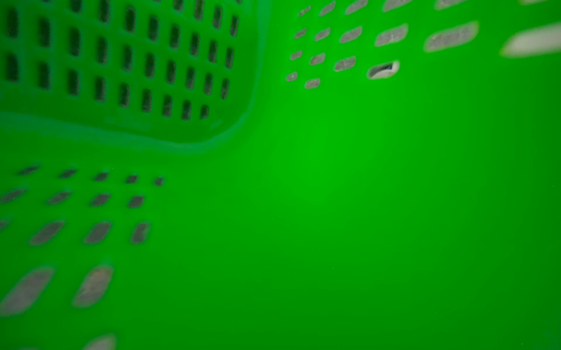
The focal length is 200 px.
pixel (258, 334) depth estimate: 2.8 cm.
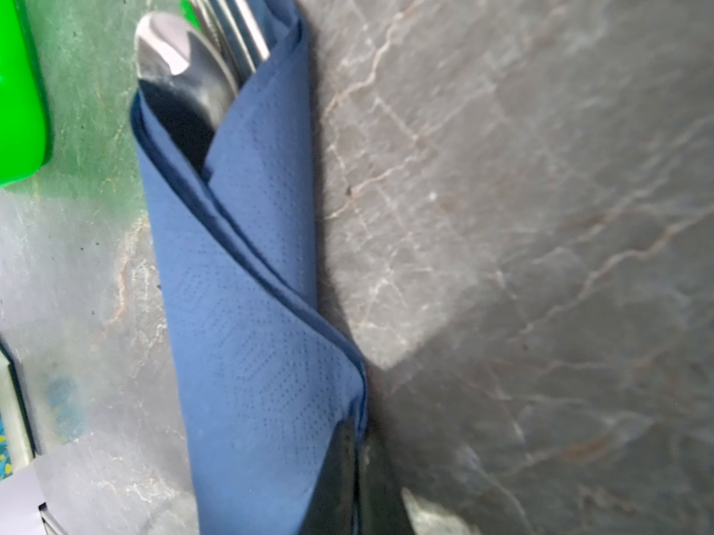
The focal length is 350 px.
pixel (533, 149) depth estimate: 6.0 cm.
